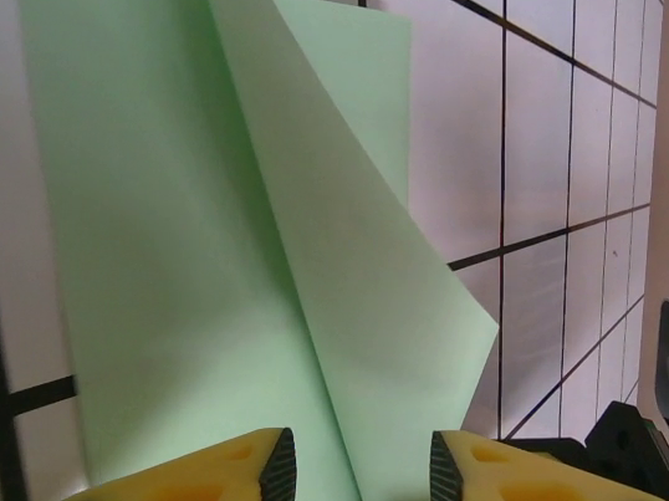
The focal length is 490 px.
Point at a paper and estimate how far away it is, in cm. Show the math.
Position in the image: (190, 335)
Endpoints: (62, 289), (419, 234)
Size in the image = √((419 − 62)² + (289 − 234)²) = 361 px
Actual size ≈ 8.4 cm
Depth = focal length × actual size / size in the image = 490 × 8.4 / 361 = 11.4 cm
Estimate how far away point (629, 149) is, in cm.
42.6
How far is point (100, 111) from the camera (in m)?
0.088
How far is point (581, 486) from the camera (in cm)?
6.8
